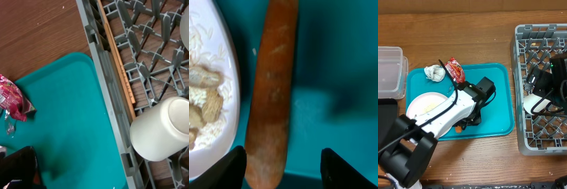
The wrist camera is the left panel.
- how far the white cup near 165,128 from gripper fingers
Report lengths in cm. Round it. Reply in plain English.
- About 11 cm.
- Left or right of the claw is the red wrapper near 7,97? Reply in plain English.
- Should be left.
- Distance of the red wrapper near 7,97 from the lens in cm? Round it. Reply in plain English.
- Depth: 38 cm.
- Quick one: fingertip distance to the thin wooden strip near 117,62 in cm? Round it. Reply in plain English.
- Something like 24 cm.
